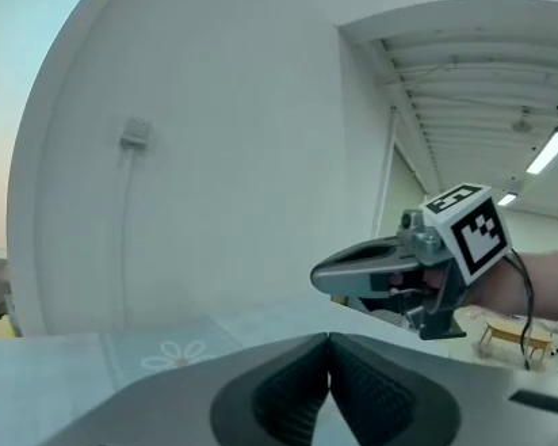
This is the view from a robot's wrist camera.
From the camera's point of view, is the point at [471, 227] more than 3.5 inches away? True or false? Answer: true
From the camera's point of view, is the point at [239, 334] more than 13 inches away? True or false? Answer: true
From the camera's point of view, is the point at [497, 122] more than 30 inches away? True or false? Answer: true
